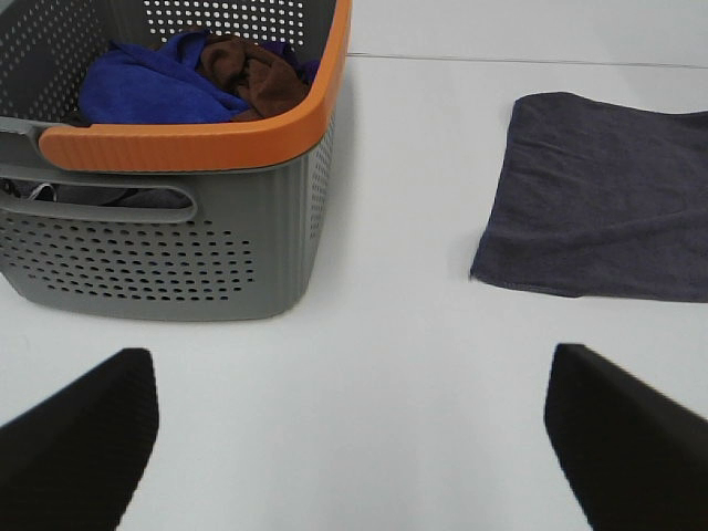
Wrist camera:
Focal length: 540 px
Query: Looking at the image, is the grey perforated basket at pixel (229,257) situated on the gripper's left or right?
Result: Hmm, left.
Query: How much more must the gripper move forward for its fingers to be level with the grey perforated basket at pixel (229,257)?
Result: About 9.1 inches along the axis.
